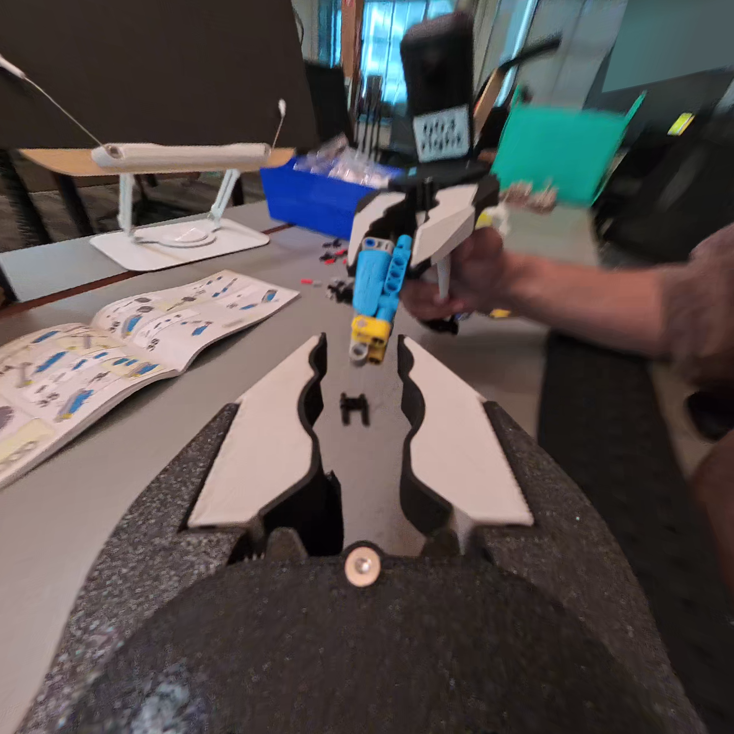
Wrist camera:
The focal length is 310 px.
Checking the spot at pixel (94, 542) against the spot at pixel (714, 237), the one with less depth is the spot at pixel (94, 542).
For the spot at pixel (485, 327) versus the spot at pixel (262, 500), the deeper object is the spot at pixel (485, 327).
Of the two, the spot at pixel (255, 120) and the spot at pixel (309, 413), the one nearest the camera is the spot at pixel (309, 413).
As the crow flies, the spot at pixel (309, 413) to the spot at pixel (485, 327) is 34.6cm.
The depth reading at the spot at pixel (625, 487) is 20.6cm.
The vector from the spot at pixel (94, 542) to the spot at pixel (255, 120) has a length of 51.6cm.
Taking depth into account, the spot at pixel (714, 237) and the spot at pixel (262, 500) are 42.3cm apart.
